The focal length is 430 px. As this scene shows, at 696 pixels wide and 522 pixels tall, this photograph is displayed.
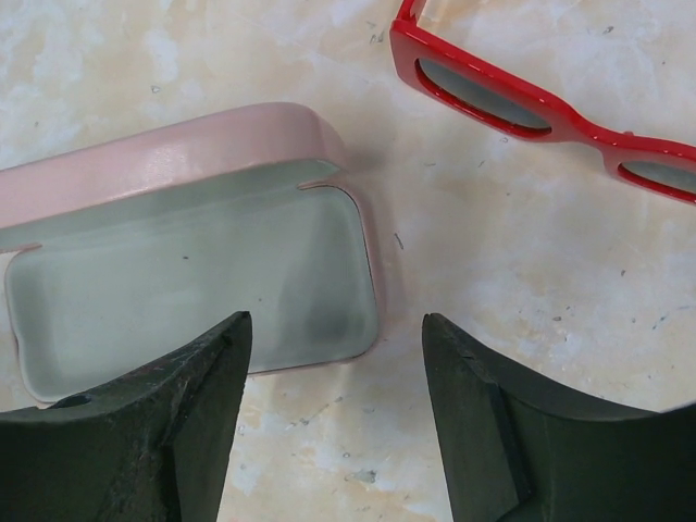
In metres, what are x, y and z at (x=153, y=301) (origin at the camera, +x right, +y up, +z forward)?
(-0.087, -0.017, 0.189)

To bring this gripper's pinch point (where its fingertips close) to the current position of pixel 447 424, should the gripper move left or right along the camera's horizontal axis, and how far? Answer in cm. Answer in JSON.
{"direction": "right", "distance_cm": 3.1}

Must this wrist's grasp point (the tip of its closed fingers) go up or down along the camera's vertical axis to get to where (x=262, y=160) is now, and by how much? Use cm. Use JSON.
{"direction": "up", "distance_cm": 4.4}

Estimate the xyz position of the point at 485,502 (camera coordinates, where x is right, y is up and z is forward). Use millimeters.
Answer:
(28, -49, 87)

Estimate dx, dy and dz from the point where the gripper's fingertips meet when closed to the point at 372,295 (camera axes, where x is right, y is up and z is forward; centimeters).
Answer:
(1.4, 0.8, 2.4)

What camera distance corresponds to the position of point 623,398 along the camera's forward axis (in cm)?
15.6

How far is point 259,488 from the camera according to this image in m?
0.18

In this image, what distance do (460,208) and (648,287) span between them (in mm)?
74

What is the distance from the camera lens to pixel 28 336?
0.20 meters

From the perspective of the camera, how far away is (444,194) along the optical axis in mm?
168

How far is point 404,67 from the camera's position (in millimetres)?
154

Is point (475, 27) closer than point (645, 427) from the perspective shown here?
No

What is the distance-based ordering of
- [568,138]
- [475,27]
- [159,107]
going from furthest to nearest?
1. [159,107]
2. [475,27]
3. [568,138]

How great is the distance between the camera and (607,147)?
0.429 ft

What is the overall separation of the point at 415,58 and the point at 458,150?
4.2 centimetres

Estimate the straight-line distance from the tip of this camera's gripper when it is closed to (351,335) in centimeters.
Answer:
2.7

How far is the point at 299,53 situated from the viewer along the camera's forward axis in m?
0.18

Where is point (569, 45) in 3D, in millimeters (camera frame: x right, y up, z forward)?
(84, 83, 160)

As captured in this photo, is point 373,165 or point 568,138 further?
point 373,165

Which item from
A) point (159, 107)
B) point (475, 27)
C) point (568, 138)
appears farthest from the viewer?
point (159, 107)

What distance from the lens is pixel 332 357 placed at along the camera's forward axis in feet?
0.58

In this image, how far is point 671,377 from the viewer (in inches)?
6.05

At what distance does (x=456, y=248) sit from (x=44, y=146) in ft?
0.64

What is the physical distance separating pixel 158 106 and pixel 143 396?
154mm

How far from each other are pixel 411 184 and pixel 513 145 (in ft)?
0.14

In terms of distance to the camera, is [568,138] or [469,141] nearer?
[568,138]

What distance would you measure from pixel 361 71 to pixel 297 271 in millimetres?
86
